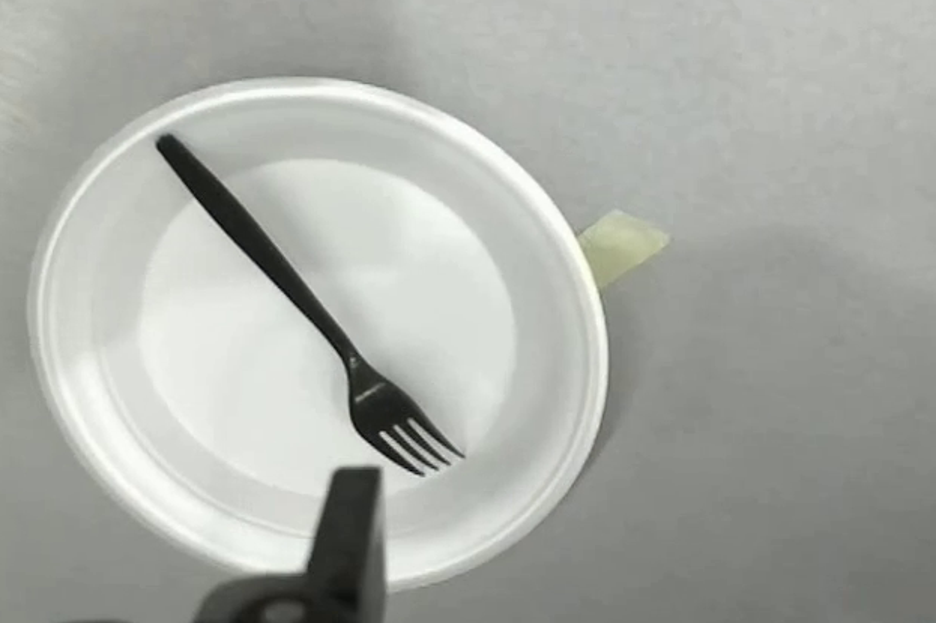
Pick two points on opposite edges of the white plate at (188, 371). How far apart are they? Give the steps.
Physical size ≈ 22.2 cm
Edge pixels: (30, 297), (606, 360)
Size in the image = √((606 − 30)² + (360 − 297)²) = 579 px
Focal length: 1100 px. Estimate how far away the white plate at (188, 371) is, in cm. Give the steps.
Distance from the camera = focal length × physical size / size in the image = 1100 × 22.2 / 579 = 42.2 cm
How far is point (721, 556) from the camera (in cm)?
48.6
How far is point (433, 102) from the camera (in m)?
0.40
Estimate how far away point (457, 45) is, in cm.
39.3
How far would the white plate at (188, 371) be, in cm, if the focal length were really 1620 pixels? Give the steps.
Distance from the camera = focal length × physical size / size in the image = 1620 × 22.2 / 579 = 62.1 cm
